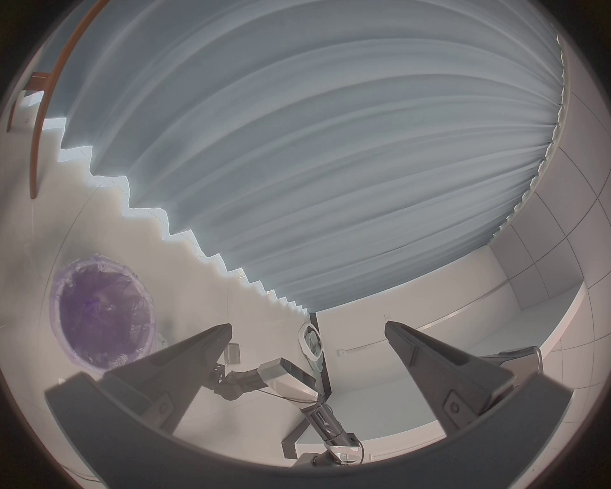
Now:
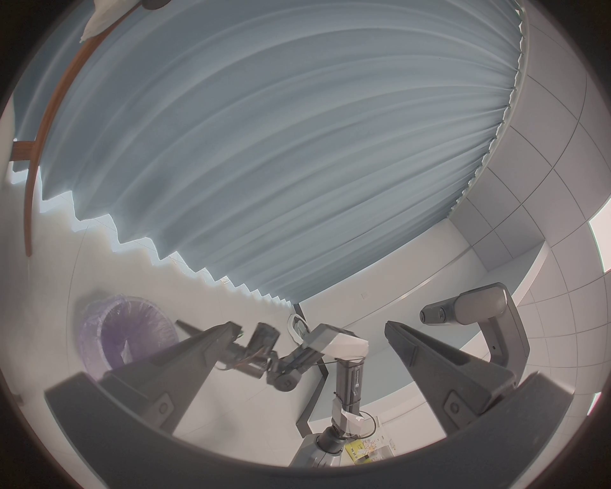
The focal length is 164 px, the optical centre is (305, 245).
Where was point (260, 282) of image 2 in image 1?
[277, 282]
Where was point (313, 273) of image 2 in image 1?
[337, 283]
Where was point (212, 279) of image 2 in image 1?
[225, 269]
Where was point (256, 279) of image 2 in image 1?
[274, 278]
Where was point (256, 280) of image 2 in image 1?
[274, 280]
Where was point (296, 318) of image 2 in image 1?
[309, 328]
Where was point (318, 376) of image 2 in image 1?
[319, 394]
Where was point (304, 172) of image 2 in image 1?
[346, 154]
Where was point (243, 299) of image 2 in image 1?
[256, 298]
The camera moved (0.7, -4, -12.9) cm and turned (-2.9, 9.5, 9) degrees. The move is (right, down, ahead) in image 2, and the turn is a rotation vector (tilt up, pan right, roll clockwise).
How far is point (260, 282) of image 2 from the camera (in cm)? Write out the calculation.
In image 1: (277, 282)
Lens distortion: small
Without the rotation = (277, 282) rotated by (2.9, -9.5, -9) degrees = (254, 281)
Disparity in x = 254 − 260 = -6 px, too small to triangulate
Depth ≈ 128.0 cm
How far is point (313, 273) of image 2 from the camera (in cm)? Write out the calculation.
In image 1: (337, 283)
Lens distortion: small
Without the rotation = (337, 283) rotated by (2.9, -9.5, -9) degrees = (314, 270)
Disparity in y = 270 − 273 = -3 px, too small to triangulate
Depth ≈ 152.1 cm
